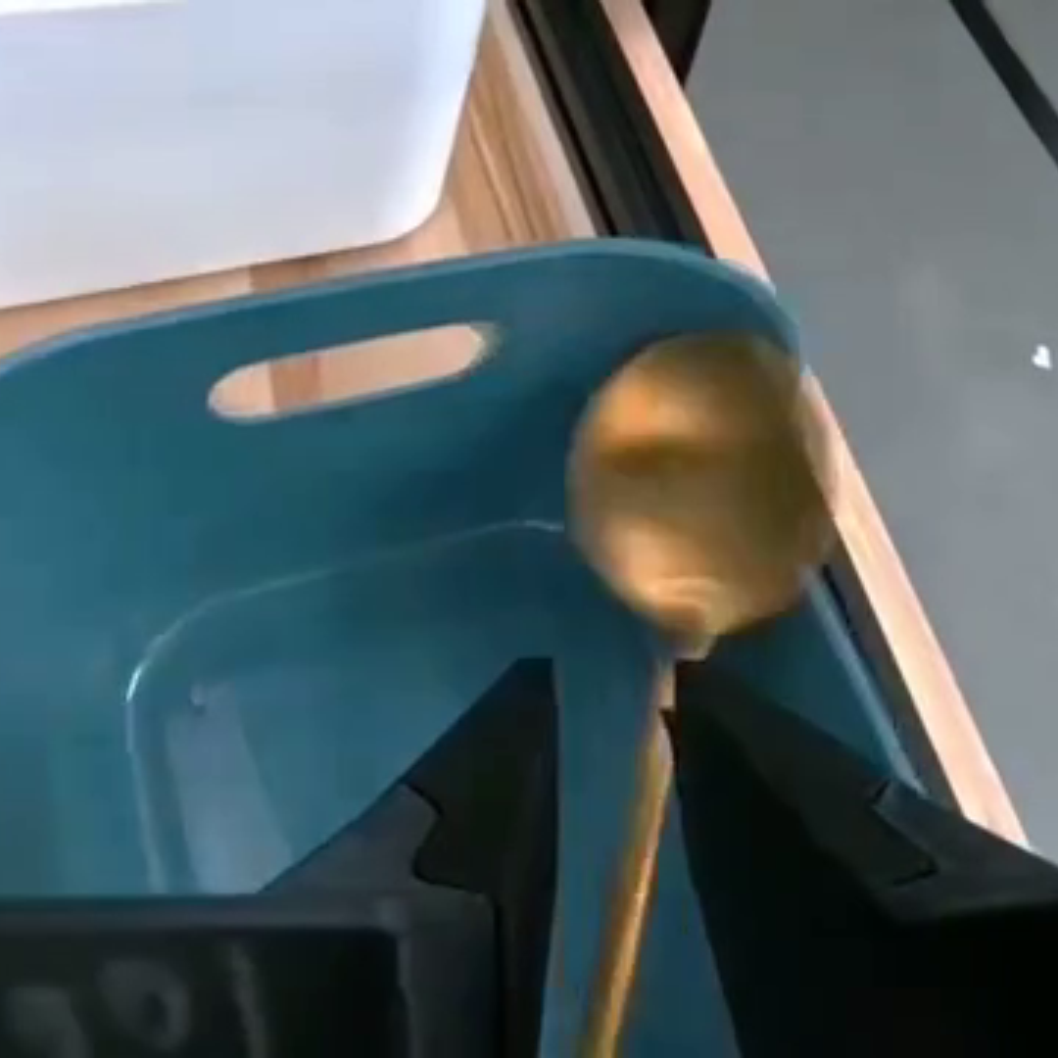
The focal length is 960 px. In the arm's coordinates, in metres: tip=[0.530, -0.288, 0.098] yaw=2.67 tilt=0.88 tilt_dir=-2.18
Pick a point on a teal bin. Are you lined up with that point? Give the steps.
Teal bin: pixel (186, 606)
Spot straight below the gripper: (520, 839)
Error right in the picture ≈ -0.068 m
Error up in the picture ≈ 0.041 m
Picture right, in the arm's axes = (cos(yaw), sin(yaw)) = (cos(2.67), sin(2.67)) = (-0.891, 0.454)
Picture up, in the arm's axes = (-sin(yaw), cos(yaw)) = (-0.454, -0.891)
Move = error right × picture right + error up × picture up = -0.068 × (-0.891, 0.454) + 0.041 × (-0.454, -0.891) = (0.042, -0.067) m
Target = tip + move = (0.530, -0.288) + (0.042, -0.067) = (0.572, -0.355) m
Distance to move = √(0.042² + (-0.067)²) = 0.079 m
Lined up (within 0.02 m)? 0.079 ≥ 0.02, so no
